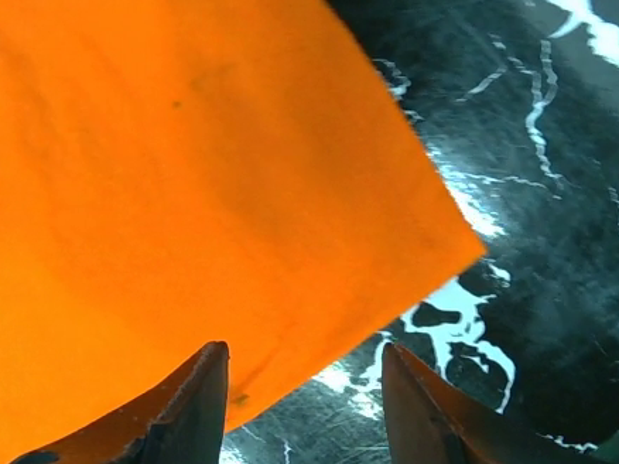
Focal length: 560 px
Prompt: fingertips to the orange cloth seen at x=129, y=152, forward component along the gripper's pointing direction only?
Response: 7.1cm from the fingertips.

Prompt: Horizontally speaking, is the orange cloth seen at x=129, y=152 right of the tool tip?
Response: No.

